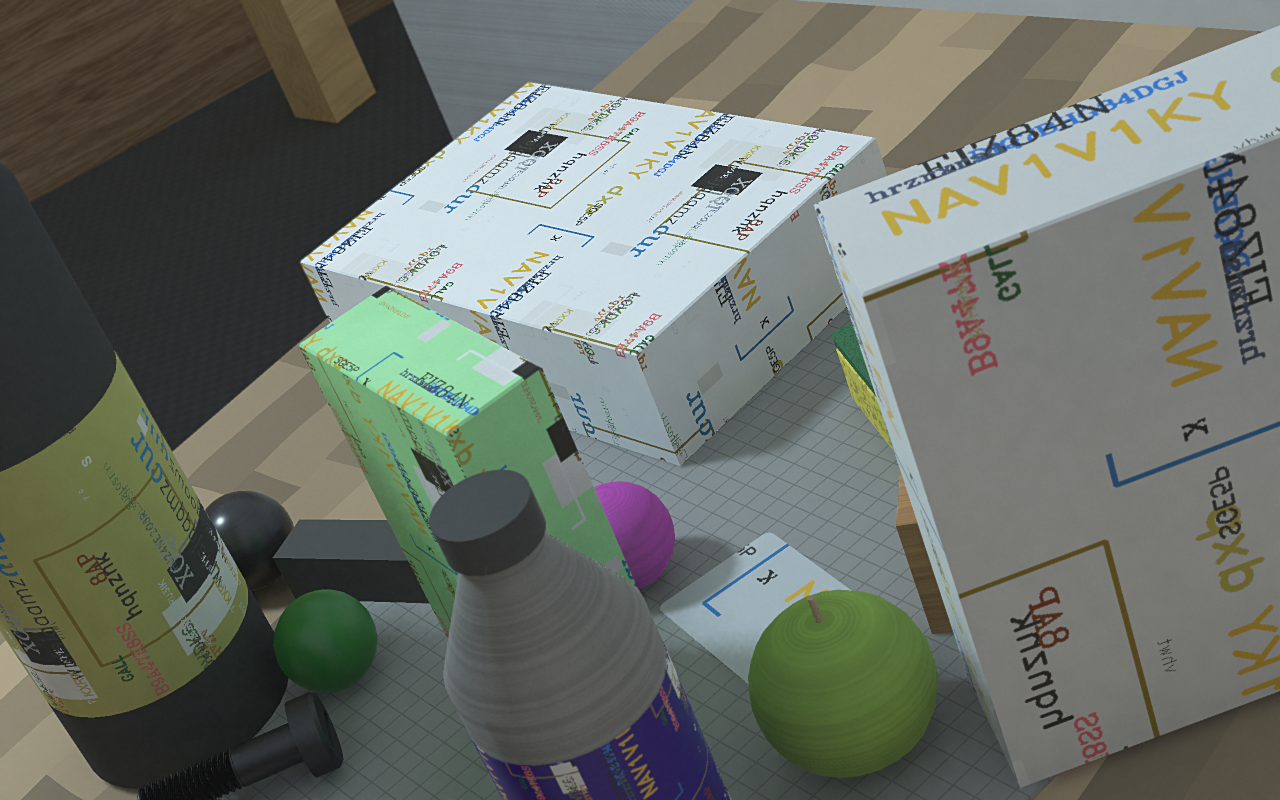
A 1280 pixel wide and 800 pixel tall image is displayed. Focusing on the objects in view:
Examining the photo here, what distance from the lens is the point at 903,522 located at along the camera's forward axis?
732 millimetres

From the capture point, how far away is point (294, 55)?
3105mm

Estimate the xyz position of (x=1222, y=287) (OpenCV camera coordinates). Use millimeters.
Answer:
(162, -31, 602)

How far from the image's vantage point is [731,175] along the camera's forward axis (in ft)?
3.10

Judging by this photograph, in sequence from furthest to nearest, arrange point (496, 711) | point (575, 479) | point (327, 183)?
point (327, 183) > point (575, 479) > point (496, 711)

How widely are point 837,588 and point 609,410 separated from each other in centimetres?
14.9

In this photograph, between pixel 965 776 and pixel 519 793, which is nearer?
pixel 519 793

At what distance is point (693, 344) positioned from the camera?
0.88 meters

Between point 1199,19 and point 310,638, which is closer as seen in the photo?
point 310,638

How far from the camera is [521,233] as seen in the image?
37.92 inches

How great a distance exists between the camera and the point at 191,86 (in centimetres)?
334.5

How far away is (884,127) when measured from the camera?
3.483 feet

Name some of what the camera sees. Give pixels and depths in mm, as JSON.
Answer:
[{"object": "ball", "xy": [325, 641], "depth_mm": 818}, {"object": "box", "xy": [617, 253], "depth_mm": 922}]

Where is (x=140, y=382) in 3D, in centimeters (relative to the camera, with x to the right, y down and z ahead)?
(-63.0, -2.2, 272.5)

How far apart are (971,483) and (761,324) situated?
29.0 cm

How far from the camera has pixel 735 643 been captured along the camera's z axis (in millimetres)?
789

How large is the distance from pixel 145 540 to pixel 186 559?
0.074 ft

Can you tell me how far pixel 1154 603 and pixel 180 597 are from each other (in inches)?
14.02
